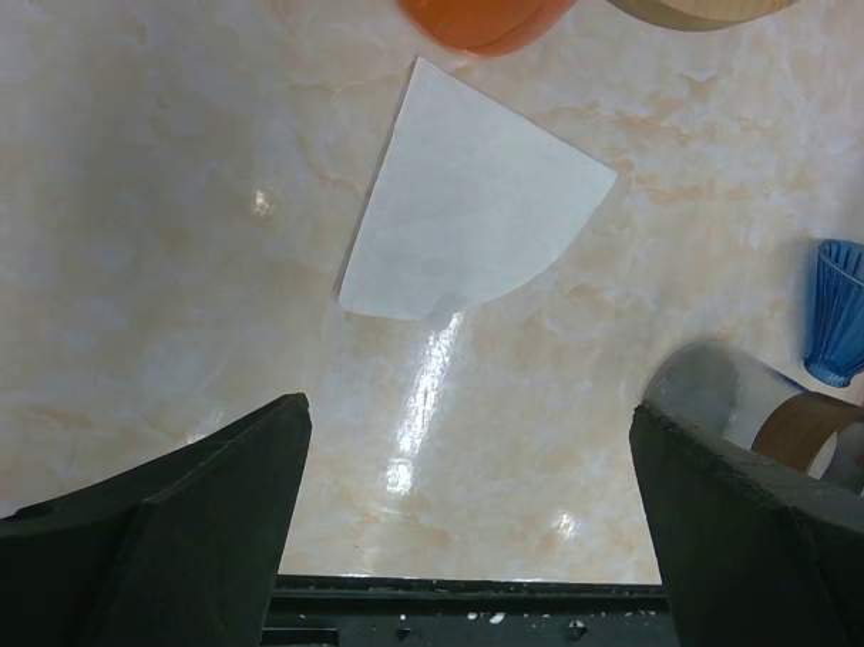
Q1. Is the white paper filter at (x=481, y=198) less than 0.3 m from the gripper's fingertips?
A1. yes

